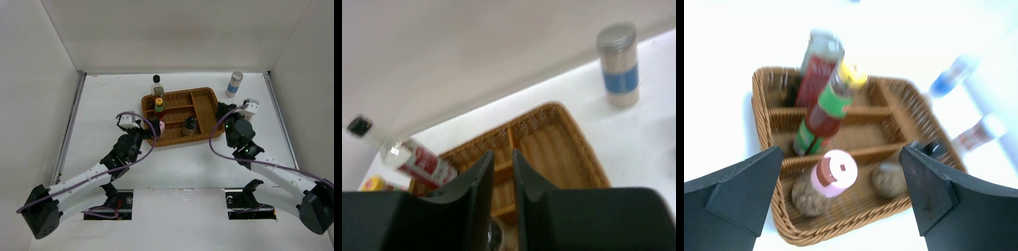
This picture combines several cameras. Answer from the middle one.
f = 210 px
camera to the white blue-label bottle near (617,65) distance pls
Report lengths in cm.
34.7 cm from the camera.
